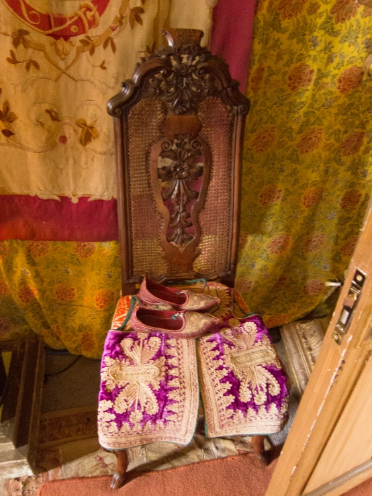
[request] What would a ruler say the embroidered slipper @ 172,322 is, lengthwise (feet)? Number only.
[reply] 0.8
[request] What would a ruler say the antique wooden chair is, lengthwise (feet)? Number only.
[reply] 4.1
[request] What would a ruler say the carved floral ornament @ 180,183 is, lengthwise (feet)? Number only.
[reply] 1.0
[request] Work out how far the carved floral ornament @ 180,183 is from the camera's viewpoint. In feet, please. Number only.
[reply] 4.8
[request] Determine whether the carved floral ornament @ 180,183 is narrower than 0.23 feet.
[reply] no
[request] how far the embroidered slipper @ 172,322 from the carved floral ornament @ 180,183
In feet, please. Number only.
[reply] 1.3
